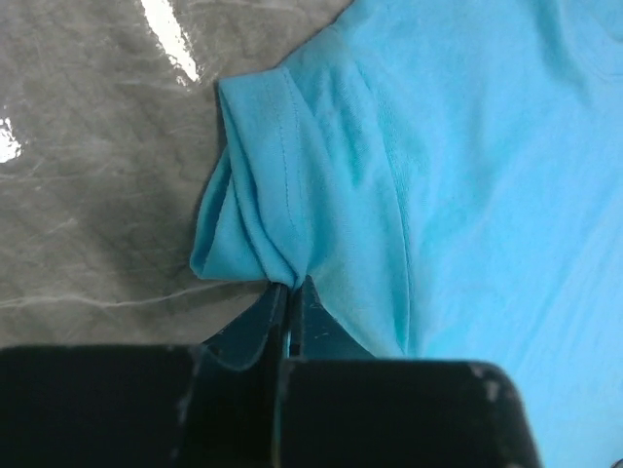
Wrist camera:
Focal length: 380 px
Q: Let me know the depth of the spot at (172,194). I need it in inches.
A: approx. 4.8 inches
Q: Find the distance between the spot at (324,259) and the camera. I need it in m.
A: approx. 0.150 meters
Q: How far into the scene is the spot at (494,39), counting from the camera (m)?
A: approx. 0.159 meters
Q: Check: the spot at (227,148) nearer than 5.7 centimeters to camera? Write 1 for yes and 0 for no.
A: 0
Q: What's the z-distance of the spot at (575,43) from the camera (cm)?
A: approx. 17.8 centimeters
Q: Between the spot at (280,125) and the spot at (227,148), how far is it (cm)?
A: approx. 1.9 centimeters
